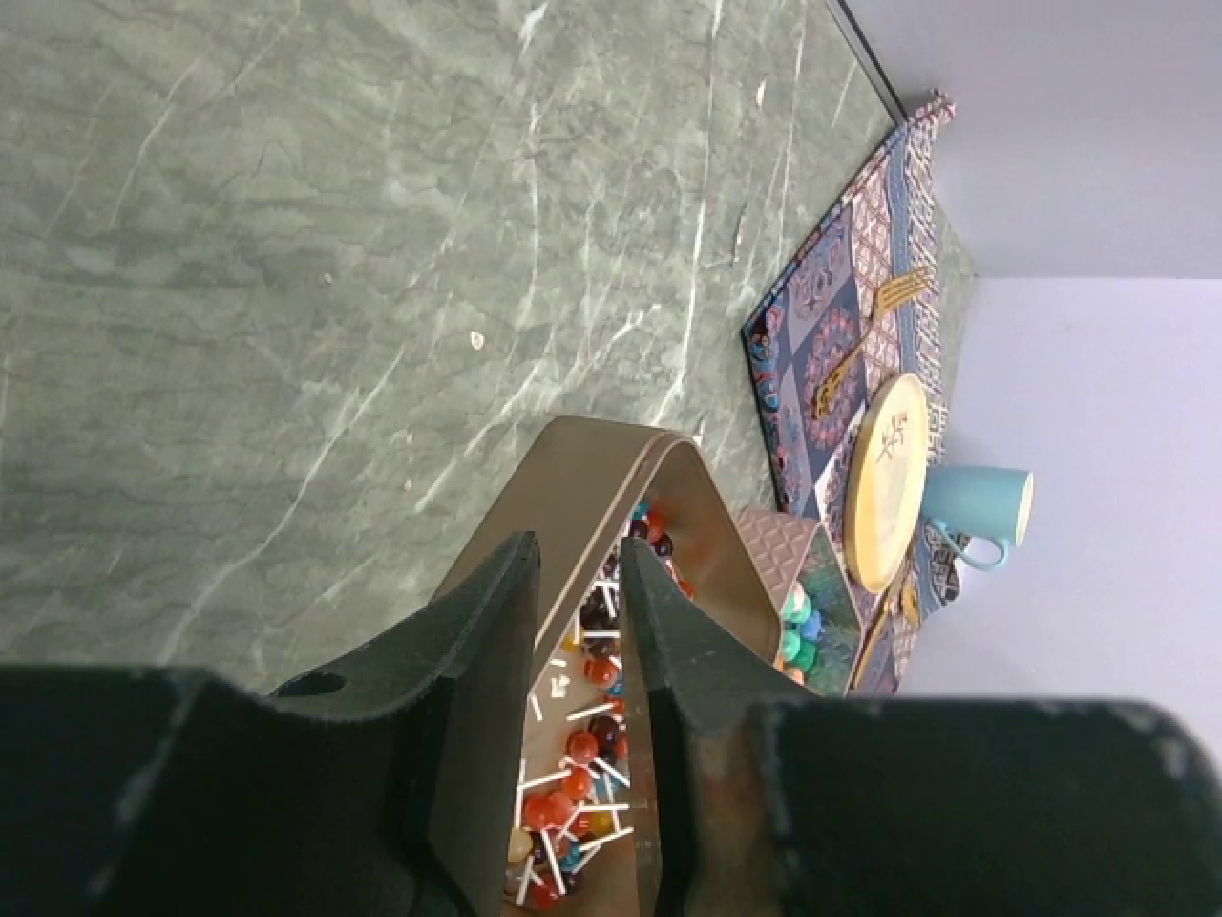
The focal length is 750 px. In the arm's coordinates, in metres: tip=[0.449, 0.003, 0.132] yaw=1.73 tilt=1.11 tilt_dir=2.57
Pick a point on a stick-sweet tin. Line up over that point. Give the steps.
Stick-sweet tin: pixel (573, 478)
Spot straight below the gripper: (267, 485)
Offset right in the picture ~ 0.103 m
Offset up in the picture ~ -0.007 m
Picture right, in the arm's axes = (cos(yaw), sin(yaw)) = (cos(1.73), sin(1.73)) = (-0.159, 0.987)
Picture up, in the arm's axes = (-sin(yaw), cos(yaw)) = (-0.987, -0.159)
Move = offset right * picture right + offset up * picture up = 0.103 * (-0.159, 0.987) + (-0.007) * (-0.987, -0.159) = (-0.009, 0.103) m
New position = tip + move = (0.449, 0.003) + (-0.009, 0.103) = (0.440, 0.106) m
Length of the move = sqrt((-0.009)**2 + 0.103**2) = 0.103 m
Lined up already (within 0.02 m)? 0.103 >= 0.02, so no
